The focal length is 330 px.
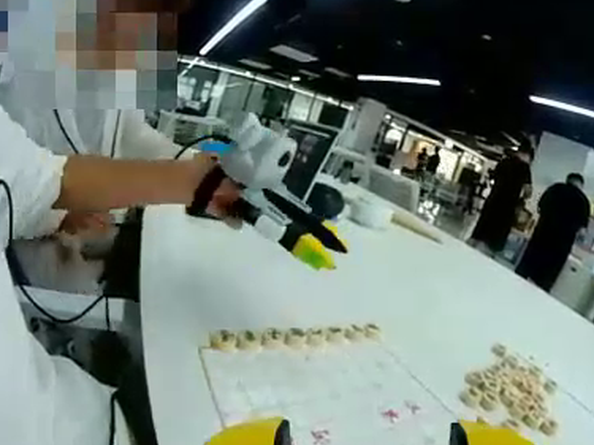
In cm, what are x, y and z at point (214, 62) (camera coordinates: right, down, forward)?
(-153.5, -277.5, 526.1)

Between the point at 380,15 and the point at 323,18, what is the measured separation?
89.3 cm

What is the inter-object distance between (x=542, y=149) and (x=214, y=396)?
5.208 metres

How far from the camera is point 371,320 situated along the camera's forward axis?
1.605 feet

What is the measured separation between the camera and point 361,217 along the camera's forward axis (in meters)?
1.057

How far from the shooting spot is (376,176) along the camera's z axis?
6.245 feet

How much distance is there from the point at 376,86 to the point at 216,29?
108.41 inches

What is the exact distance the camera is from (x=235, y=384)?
303mm

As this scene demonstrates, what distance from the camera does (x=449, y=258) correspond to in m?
0.961

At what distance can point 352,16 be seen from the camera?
3509 mm

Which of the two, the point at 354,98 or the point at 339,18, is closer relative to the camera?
the point at 339,18

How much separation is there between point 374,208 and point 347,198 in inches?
5.96

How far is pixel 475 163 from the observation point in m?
4.414

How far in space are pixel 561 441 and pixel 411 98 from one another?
5.326 m

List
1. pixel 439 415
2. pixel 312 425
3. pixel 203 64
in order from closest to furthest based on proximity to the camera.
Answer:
pixel 312 425, pixel 439 415, pixel 203 64

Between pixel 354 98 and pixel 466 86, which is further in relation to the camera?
pixel 354 98

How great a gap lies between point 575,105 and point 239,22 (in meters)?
4.600

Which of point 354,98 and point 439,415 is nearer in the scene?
point 439,415

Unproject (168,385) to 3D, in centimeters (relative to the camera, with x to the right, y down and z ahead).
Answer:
(-13.0, 14.7, 27.7)

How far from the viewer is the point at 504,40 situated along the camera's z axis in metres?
2.503

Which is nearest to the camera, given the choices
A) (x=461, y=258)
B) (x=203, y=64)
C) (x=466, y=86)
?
(x=461, y=258)

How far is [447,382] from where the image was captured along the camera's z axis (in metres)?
0.368

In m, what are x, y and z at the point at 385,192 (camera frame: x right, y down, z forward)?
(0.498, -0.177, 1.859)
